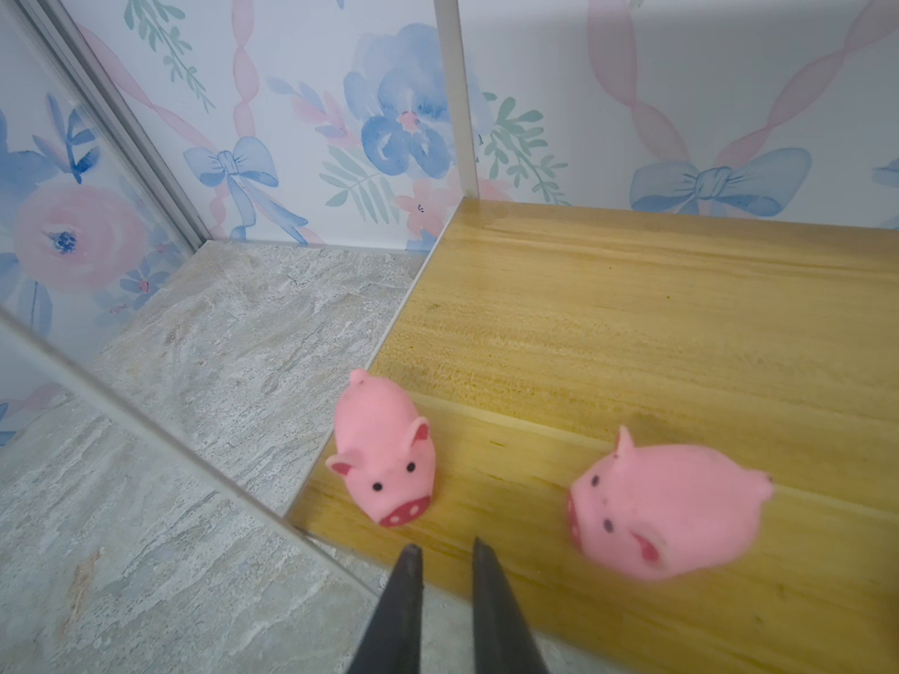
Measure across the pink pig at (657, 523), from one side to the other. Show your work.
True span ≈ 3.5 cm
Edge pixels: (636, 578), (689, 445)
Span in the image = √((689 - 636)² + (578 - 445)²) = 143 px
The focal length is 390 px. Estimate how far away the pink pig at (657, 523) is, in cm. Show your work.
Distance from the camera = focal length · true span / span in the image = 390 · 3.5 / 143 = 9.5 cm
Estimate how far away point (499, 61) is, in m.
0.354
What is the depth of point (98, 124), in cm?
48.6
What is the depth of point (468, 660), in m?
0.235
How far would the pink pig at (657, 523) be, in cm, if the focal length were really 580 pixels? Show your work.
Distance from the camera = focal length · true span / span in the image = 580 · 3.5 / 143 = 14.2 cm
